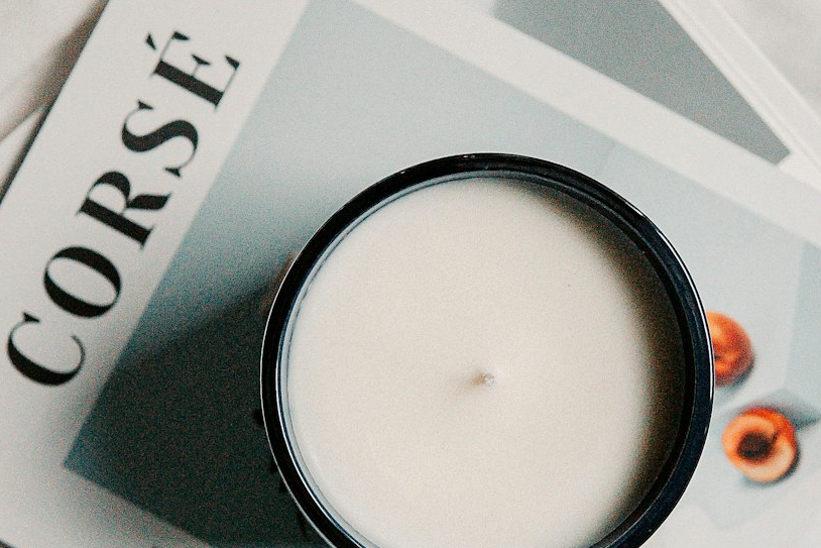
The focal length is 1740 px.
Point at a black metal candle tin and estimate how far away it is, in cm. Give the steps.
Pixel: (670, 466)
Endpoints: (267, 424), (709, 345)
Size in the image = √((709 - 267)² + (424 - 345)²) = 449 px
Real size ≈ 7.9 cm
Depth = focal length · real size / size in the image = 1740 · 7.9 / 449 = 30.6 cm
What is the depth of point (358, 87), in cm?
40.0
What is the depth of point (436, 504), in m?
0.314
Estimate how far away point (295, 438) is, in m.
0.310
